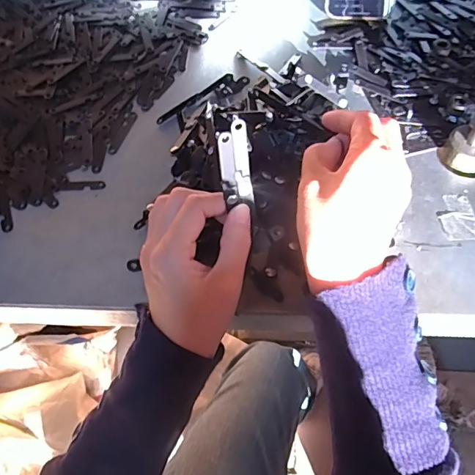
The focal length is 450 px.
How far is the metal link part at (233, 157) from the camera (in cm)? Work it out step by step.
Edges: (235, 116), (242, 203)
True size ≈ 5.1 cm
Size in the image = √((242 − 235)² + (203 − 116)²) = 87 px
Depth = focal length × true size ÷ size in the image = 450 × 5.1 ÷ 87 = 26.4 cm
